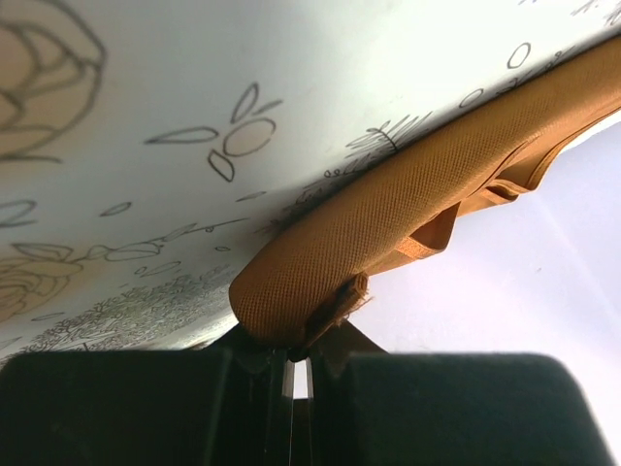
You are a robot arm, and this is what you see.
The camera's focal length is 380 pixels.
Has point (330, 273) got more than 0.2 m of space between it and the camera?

No.

